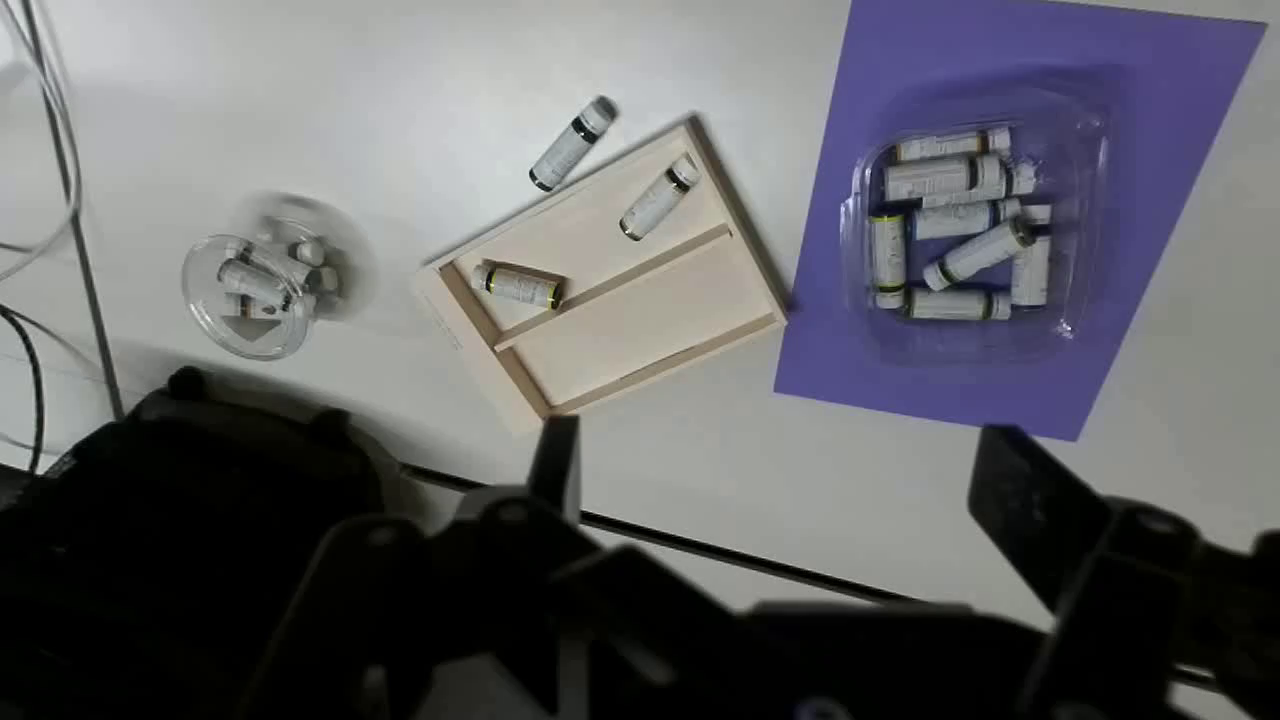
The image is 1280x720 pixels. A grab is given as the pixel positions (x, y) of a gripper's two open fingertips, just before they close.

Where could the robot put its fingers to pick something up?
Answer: [[564, 117], [603, 149]]

